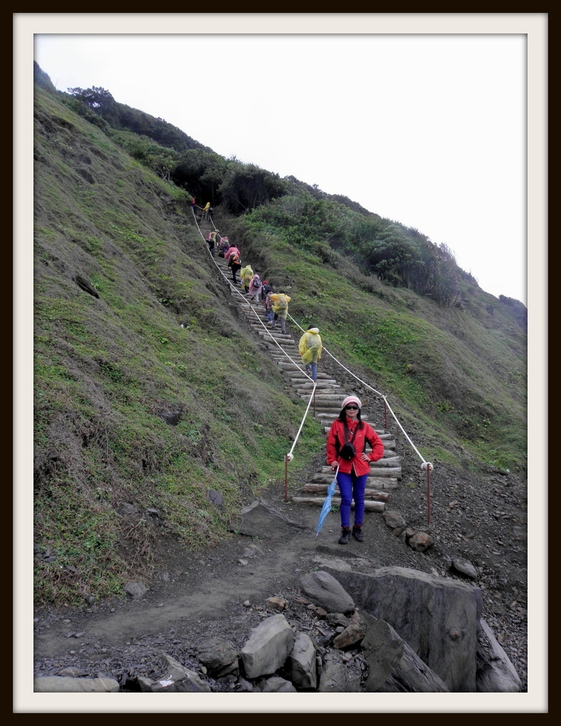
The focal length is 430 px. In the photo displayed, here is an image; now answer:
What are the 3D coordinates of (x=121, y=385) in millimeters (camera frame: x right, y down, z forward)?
(-2260, 317, 6145)

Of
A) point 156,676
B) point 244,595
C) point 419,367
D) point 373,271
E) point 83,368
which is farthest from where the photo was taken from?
point 373,271

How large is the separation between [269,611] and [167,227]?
17432 millimetres

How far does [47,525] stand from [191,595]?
140cm

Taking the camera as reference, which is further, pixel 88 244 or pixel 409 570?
pixel 88 244

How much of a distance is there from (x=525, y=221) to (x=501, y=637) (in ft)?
13.2

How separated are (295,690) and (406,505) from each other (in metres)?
3.93

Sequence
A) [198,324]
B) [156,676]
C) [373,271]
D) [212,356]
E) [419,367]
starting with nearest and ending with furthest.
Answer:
[156,676] < [212,356] < [198,324] < [419,367] < [373,271]

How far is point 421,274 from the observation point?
21.6 metres

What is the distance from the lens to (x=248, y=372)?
10133 mm

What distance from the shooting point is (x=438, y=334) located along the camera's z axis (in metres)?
16.3

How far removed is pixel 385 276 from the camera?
21.3 m

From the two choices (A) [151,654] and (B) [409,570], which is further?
(B) [409,570]

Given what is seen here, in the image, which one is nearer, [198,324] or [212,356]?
[212,356]

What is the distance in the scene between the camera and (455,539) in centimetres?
581

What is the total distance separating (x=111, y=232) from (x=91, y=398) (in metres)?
9.84

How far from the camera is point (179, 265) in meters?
14.0

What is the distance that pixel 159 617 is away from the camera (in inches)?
137

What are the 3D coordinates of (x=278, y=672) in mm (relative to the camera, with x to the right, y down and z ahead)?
(-12, 2165, 3027)

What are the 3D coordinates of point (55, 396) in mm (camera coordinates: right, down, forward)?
(-2475, 370, 4758)

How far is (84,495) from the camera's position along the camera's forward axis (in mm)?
4098

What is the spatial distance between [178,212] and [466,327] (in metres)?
16.1

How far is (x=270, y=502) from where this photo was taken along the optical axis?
6324 mm
